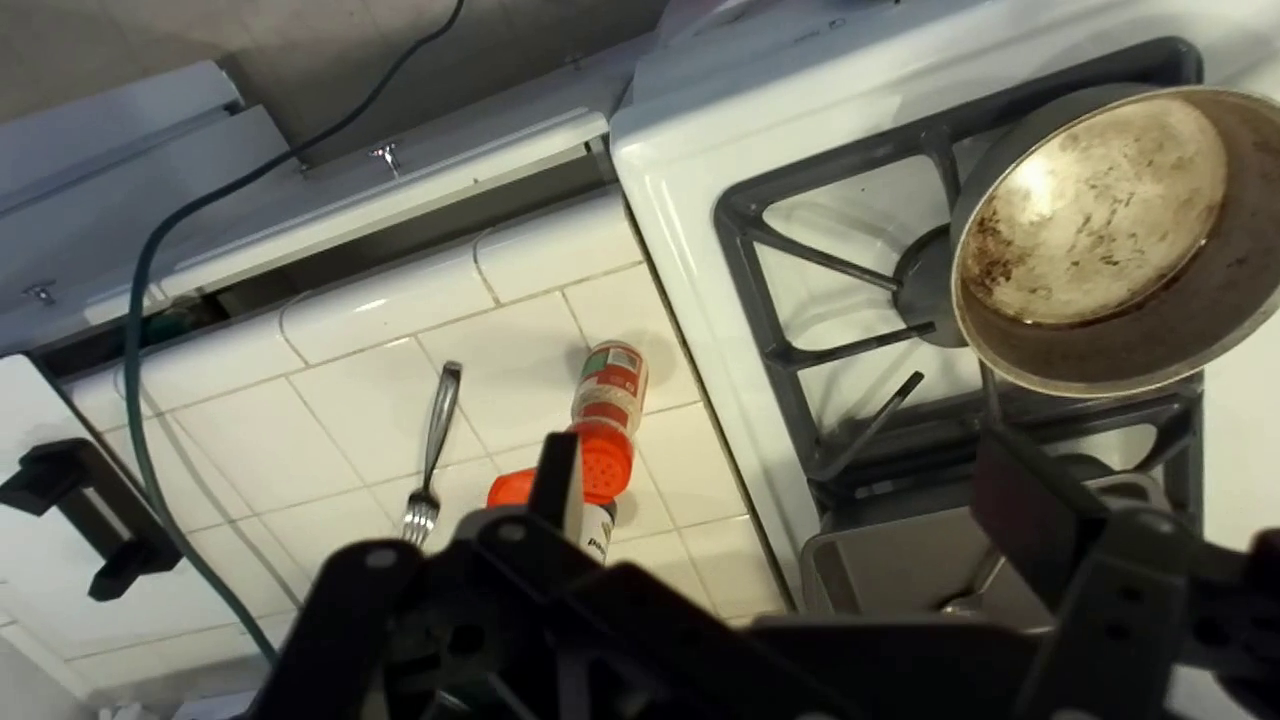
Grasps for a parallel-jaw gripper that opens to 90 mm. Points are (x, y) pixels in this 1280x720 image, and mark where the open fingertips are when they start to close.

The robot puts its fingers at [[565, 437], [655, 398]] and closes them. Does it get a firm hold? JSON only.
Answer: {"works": true}

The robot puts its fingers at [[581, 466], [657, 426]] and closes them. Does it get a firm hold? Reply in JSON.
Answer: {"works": true}

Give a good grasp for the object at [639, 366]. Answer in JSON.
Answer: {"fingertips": [[571, 464], [651, 400]]}

